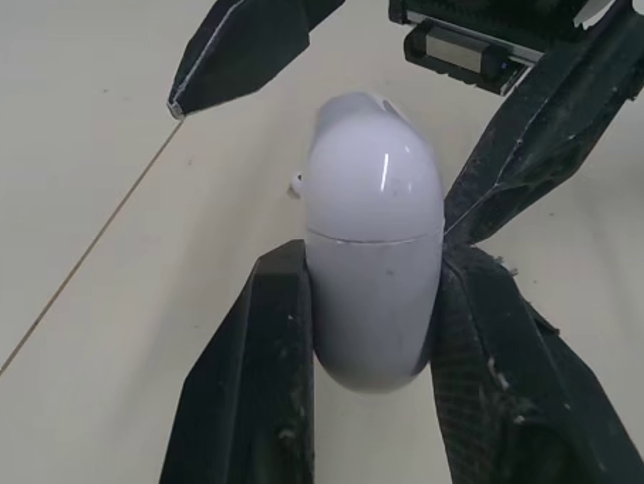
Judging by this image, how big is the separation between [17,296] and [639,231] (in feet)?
1.049

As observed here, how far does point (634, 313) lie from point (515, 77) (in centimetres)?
16.6

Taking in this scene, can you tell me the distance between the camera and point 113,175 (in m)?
0.327

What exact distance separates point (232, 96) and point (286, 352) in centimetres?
8.7

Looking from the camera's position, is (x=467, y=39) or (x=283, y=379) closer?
(x=283, y=379)

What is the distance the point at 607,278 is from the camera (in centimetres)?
27.9

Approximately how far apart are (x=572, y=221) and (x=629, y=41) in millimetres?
186

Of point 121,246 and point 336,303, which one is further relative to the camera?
point 121,246

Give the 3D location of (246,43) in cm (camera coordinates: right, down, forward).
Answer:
(-1.8, -4.9, 13.4)

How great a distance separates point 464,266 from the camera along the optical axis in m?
0.080

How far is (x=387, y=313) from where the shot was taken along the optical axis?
77 mm

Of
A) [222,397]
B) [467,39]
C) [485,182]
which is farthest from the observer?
[467,39]

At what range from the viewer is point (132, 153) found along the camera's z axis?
341mm

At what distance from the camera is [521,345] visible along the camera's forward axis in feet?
0.216

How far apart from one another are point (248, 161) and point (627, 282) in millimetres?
216

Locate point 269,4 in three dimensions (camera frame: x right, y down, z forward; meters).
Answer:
(-0.013, -0.059, 0.136)

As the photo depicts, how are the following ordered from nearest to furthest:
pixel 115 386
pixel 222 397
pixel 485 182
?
pixel 222 397
pixel 485 182
pixel 115 386

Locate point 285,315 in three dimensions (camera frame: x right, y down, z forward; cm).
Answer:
(-0.5, 0.9, 7.2)

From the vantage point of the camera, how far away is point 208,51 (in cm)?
12.5

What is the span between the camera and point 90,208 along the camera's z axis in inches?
12.09

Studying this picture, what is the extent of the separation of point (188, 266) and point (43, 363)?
3.01 inches

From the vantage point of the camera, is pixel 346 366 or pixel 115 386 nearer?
pixel 346 366

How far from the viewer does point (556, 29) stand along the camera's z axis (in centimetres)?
13.4
